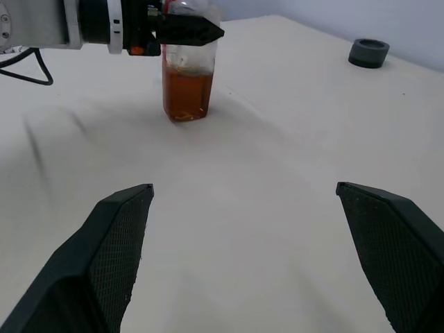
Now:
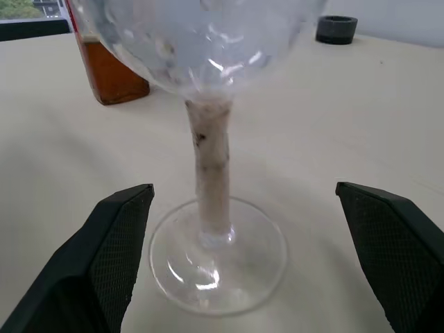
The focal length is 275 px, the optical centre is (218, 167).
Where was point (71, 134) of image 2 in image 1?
[148, 146]
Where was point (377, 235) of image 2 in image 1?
on the gripper
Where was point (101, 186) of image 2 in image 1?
[183, 198]
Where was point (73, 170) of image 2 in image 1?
[158, 181]
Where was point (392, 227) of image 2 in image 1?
on the gripper
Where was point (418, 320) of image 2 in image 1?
on the gripper
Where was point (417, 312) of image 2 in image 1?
on the gripper
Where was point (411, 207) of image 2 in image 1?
on the gripper
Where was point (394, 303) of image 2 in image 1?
on the gripper
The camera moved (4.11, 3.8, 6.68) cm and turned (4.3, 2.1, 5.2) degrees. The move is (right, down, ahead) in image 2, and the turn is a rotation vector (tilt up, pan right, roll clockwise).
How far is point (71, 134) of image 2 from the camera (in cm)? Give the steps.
Match in image 1: (148, 146)
Lens distortion: small
Corrected for the turn = (148, 146) rotated by (-4.3, -2.1, -5.2) degrees = (137, 173)
Parallax in x = 137 - 71 = 66 px
Pixels from centre = 137 - 218 = -81 px
Depth = (focal length * move right - pixels from centre * move ahead) / parallax = (275 * 4.11 - (-81) * 6.68) / 66 = (1130.25 - (-541.08)) / 66 = 1671.33 / 66 = 25.3 cm
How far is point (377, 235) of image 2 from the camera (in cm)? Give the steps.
Match in image 1: it moves with the camera, so can't triangulate
Depth by eye ≈ 7.7 cm
